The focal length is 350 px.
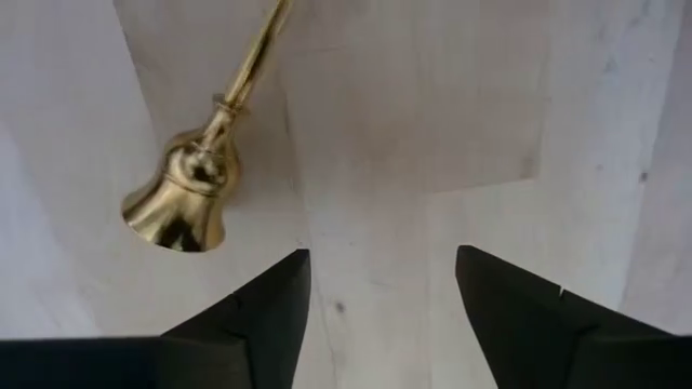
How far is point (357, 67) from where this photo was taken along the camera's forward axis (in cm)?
12.1

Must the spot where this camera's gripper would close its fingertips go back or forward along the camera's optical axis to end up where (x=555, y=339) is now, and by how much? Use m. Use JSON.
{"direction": "back", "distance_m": 0.047}

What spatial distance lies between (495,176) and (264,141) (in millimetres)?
93

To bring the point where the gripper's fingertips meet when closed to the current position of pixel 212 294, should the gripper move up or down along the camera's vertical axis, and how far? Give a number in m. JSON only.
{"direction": "down", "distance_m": 0.023}

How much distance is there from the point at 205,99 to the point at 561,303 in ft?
0.386

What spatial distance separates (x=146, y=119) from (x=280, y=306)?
87mm

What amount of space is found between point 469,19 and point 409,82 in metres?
0.028

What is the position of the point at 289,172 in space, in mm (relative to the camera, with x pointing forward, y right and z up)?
(133, -22, 10)

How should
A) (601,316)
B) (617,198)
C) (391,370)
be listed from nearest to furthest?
(601,316)
(617,198)
(391,370)

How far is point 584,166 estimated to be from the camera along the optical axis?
14.5 cm

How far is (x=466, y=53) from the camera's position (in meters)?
0.123

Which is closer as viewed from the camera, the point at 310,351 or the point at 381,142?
the point at 381,142

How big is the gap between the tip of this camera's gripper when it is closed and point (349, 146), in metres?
0.045

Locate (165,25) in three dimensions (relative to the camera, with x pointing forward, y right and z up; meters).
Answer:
(0.110, -0.058, 0.055)

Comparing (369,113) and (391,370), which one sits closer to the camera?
(369,113)

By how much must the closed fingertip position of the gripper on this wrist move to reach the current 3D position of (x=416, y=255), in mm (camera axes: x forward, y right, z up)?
(44, 20, -6)

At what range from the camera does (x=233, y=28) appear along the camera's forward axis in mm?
112

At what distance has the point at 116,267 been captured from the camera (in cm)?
14.1

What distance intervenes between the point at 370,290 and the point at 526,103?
10.0 centimetres

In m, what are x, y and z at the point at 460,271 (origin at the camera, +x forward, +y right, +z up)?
(0.106, 0.034, -0.022)

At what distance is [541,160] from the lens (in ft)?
0.465

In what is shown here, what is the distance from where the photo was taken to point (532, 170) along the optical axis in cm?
14.3

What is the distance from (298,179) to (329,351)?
0.090 meters

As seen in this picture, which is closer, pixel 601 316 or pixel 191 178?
pixel 601 316

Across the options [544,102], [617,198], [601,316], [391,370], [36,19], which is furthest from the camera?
[391,370]

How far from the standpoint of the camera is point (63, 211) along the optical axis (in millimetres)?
130

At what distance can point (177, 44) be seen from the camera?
0.112m
